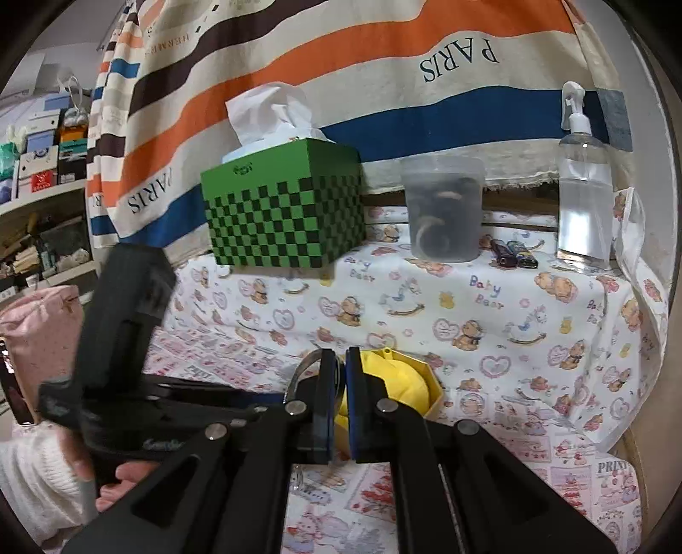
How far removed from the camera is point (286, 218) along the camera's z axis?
0.844 ft

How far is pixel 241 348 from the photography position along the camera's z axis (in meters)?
0.381

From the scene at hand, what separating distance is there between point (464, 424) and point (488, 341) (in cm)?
19.7

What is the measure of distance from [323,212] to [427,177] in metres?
0.107

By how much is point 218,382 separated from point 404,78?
0.460 meters

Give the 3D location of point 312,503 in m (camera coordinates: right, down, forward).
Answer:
(-0.021, 0.166, 0.149)

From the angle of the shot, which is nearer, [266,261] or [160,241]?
[266,261]

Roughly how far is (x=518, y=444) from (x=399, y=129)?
14.78 inches

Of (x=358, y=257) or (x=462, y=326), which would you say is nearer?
(x=462, y=326)

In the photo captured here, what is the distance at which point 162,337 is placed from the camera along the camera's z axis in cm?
43.0

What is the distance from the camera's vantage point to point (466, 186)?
209mm

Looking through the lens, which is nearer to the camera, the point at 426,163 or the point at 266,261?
the point at 426,163

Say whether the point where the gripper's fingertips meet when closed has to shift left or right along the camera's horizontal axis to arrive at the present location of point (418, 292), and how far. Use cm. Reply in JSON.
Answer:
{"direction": "right", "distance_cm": 7.6}

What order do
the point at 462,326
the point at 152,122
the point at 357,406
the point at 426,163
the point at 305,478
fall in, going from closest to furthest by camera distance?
1. the point at 357,406
2. the point at 305,478
3. the point at 426,163
4. the point at 462,326
5. the point at 152,122

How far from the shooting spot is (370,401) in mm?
84

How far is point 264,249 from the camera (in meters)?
0.285

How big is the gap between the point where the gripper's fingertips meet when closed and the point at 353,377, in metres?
0.033

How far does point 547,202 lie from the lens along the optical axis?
0.260m

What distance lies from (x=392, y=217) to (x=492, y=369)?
9.05 inches

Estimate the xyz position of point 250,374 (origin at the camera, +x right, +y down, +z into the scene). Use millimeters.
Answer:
(-118, 115, 319)

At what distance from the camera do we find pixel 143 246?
0.100m

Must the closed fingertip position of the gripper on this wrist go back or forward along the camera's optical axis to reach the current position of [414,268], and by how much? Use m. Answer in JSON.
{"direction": "forward", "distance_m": 0.113}

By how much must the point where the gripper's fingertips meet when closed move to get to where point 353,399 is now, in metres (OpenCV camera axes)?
(0.004, 0.002, -0.045)

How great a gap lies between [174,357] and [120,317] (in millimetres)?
334

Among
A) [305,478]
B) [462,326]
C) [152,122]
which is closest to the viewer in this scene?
[305,478]

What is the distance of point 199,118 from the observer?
11.60 inches

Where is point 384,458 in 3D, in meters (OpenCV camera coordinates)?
(0.014, 0.052, 0.067)
